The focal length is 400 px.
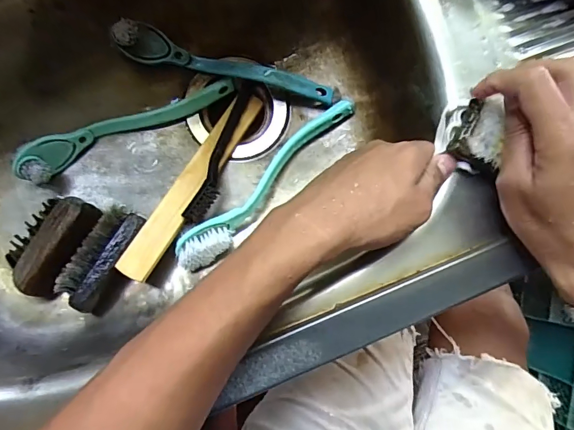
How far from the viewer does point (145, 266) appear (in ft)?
1.21

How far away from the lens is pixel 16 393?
0.28m

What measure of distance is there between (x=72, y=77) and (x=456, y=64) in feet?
1.23

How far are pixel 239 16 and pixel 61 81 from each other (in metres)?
0.20

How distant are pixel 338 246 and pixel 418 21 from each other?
21.1cm

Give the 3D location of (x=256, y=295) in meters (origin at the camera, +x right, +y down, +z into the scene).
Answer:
(-0.017, 0.046, 0.226)

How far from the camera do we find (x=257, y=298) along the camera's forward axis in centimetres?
22.6

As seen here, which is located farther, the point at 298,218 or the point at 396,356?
the point at 396,356

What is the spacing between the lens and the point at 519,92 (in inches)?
9.85

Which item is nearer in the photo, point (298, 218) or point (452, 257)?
point (298, 218)

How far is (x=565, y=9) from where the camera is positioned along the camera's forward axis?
0.33m

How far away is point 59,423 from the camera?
0.20 meters

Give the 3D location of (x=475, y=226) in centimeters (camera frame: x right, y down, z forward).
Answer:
(14.9, 0.9, 31.4)

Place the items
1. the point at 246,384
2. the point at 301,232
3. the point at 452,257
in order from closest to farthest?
the point at 301,232
the point at 246,384
the point at 452,257

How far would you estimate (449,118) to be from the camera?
1.025ft

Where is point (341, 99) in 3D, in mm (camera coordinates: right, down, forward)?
(58, -123, 422)

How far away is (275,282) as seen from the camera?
0.23 meters

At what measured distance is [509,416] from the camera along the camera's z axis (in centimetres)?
44.2

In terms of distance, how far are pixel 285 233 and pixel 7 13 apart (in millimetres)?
374

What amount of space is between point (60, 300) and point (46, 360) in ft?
0.23

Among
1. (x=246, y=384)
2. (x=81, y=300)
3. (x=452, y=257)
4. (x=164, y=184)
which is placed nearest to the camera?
(x=246, y=384)

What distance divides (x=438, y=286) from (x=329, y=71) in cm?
25.6

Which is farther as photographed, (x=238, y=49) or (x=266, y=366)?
(x=238, y=49)
